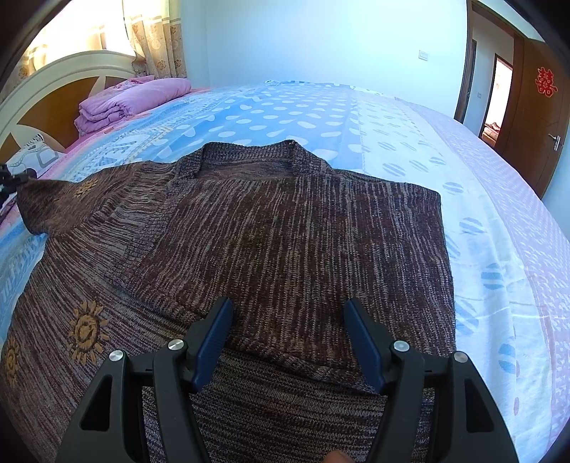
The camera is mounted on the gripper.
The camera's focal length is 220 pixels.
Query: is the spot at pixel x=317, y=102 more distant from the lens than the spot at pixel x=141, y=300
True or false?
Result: True.
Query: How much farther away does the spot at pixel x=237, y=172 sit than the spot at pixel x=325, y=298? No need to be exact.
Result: Approx. 11 cm.
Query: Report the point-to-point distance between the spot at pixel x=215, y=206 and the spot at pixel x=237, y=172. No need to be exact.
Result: Approx. 7 cm.
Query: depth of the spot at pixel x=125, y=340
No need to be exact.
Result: Approx. 10 cm.
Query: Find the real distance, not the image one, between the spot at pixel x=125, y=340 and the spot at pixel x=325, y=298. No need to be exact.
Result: Approx. 12 cm.
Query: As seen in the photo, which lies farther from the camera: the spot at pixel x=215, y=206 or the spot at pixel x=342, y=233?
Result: The spot at pixel x=215, y=206.
